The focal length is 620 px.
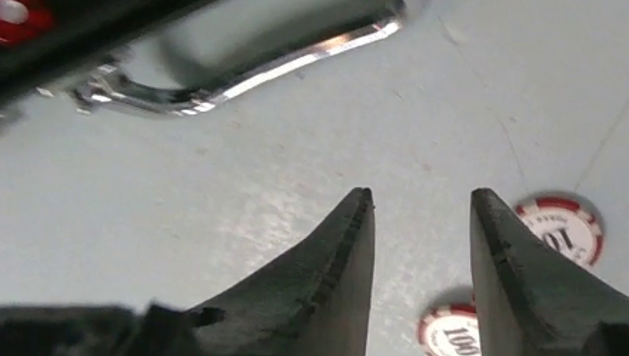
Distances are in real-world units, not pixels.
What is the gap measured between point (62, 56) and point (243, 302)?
5.44 inches

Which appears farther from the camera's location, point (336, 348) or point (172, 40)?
point (172, 40)

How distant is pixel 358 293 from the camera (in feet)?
0.364

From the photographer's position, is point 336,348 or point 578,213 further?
point 578,213

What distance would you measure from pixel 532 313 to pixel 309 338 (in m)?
0.026

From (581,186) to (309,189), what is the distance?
10.4cm

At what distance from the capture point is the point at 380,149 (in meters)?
0.228

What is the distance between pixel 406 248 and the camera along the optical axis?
0.824 feet

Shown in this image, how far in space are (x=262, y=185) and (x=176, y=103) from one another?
0.155 feet

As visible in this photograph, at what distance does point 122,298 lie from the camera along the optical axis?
305 mm

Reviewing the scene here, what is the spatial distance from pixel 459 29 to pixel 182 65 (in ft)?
0.328

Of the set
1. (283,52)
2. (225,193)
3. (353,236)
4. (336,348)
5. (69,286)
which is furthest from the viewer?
(69,286)

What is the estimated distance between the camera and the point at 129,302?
1.002 feet

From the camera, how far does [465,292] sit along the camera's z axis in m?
0.257

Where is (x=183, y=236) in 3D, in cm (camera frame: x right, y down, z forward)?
(-5.3, 2.4, 27.5)

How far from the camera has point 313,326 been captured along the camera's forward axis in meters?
0.074

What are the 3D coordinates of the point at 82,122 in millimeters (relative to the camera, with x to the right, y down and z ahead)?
(-88, -22, 254)

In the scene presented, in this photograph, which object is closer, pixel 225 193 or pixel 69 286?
pixel 225 193

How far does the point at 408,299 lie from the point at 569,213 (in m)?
0.081

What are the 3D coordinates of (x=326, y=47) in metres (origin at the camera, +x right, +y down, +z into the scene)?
(0.004, -0.043, 0.202)

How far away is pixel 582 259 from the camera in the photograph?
0.230 meters

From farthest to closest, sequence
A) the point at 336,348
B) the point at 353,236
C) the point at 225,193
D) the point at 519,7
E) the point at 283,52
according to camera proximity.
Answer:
the point at 225,193 → the point at 283,52 → the point at 519,7 → the point at 353,236 → the point at 336,348

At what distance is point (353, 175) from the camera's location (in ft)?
0.781
